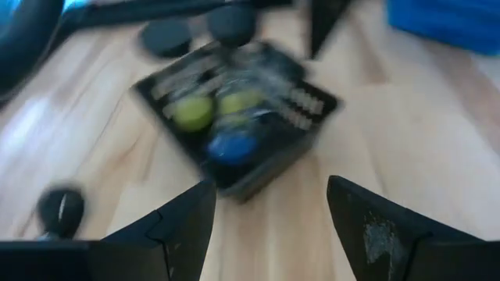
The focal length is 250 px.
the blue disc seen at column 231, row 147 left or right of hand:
Left
